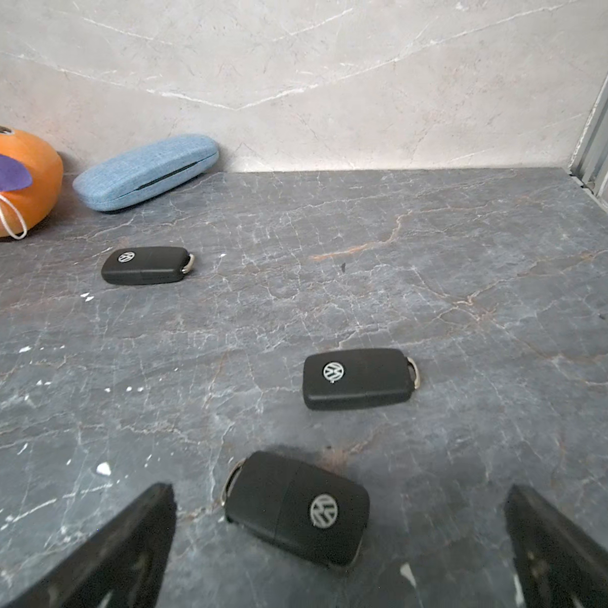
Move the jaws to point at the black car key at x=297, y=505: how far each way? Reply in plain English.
The alignment correction needed for the black car key at x=297, y=505 in the tool frame is 0.022 meters left and 0.057 meters down.
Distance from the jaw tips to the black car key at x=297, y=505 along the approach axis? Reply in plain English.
The forward offset of the black car key at x=297, y=505 from the gripper's fingertips along the approach axis is 0.037 meters.
